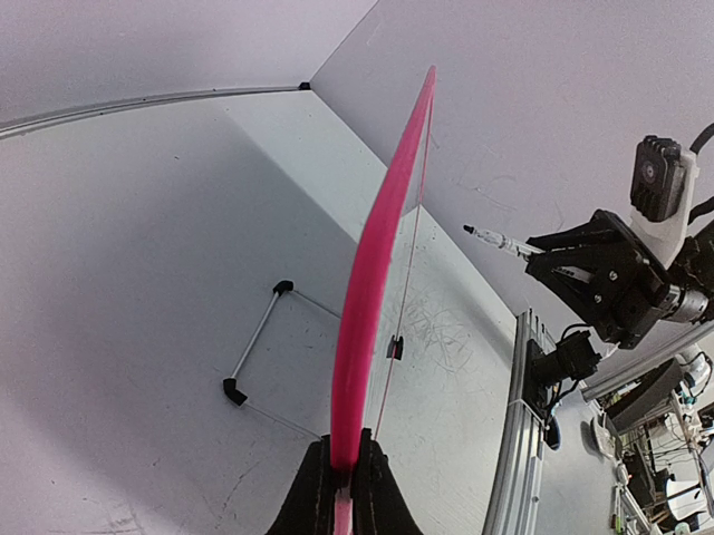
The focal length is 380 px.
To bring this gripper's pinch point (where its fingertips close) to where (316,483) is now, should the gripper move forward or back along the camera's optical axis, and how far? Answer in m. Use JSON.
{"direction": "back", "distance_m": 0.024}

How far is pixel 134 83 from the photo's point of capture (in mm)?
424

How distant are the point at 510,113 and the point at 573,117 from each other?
0.134 m

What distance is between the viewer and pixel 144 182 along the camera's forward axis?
0.370 m

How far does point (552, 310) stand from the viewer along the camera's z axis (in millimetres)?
804

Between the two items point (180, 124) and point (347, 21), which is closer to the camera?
point (180, 124)

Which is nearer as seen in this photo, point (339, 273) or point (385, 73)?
point (339, 273)

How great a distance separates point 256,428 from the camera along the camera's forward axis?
301 millimetres

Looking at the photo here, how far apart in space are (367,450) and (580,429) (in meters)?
0.914

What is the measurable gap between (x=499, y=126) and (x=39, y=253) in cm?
77.9

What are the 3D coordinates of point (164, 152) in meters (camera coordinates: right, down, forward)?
(-0.222, -0.132, 0.413)

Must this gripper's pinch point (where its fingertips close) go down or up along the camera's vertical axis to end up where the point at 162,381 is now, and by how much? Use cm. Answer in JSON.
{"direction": "down", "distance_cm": 4.6}

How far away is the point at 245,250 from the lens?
41.3 cm

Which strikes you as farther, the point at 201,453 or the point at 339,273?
the point at 339,273

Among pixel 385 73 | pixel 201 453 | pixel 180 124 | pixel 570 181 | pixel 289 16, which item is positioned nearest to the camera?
pixel 201 453

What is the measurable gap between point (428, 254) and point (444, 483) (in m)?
0.411

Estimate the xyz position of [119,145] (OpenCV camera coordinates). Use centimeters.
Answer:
(-26.4, -13.4, 37.3)

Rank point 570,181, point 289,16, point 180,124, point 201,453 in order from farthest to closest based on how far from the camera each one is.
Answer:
point 570,181 → point 289,16 → point 180,124 → point 201,453

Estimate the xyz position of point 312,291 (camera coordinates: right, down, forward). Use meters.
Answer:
(-0.040, 0.036, 0.445)

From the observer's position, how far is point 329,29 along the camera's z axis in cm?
68.3

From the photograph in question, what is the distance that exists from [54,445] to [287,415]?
20.5 centimetres

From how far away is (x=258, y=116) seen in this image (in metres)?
0.597

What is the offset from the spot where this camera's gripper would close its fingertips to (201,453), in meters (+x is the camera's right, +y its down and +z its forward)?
(-0.115, 0.100, 0.164)

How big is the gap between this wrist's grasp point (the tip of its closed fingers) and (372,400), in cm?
33.0

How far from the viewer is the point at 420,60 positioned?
28.23 inches

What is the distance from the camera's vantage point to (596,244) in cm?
22.4

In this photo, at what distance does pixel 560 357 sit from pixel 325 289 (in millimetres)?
470
